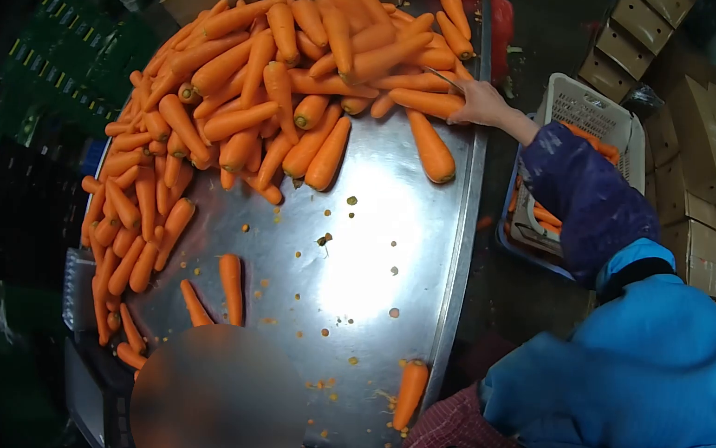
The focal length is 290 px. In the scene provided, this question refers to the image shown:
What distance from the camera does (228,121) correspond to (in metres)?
0.419

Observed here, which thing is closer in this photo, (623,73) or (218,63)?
(218,63)

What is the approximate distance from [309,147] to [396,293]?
0.286 meters

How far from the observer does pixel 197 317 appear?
1.560 feet

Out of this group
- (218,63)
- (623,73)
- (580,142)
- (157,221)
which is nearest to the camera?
(580,142)

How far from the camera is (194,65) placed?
1.270 ft

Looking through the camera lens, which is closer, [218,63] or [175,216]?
[218,63]

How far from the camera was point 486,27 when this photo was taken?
488 mm

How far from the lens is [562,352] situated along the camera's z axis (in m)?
0.151

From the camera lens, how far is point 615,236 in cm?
18.2

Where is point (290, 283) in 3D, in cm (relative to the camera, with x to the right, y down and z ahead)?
(-11.9, 10.2, 48.6)

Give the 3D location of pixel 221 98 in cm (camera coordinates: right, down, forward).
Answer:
(-24.8, -22.2, 43.5)

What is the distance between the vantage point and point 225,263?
476 mm

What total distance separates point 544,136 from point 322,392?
507 mm

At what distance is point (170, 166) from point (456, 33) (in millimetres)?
658

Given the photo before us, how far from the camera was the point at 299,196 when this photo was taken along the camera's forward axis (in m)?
0.518

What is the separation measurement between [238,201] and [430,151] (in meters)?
0.378

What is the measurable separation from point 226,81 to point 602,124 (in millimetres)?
1171

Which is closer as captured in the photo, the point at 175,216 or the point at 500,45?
the point at 175,216

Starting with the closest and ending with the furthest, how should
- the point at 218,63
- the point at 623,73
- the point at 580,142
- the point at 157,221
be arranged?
the point at 580,142 → the point at 218,63 → the point at 157,221 → the point at 623,73

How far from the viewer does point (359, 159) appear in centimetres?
50.4

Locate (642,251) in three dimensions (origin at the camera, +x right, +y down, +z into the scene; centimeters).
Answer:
(23.5, 2.2, 15.0)

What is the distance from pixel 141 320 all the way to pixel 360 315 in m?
0.556
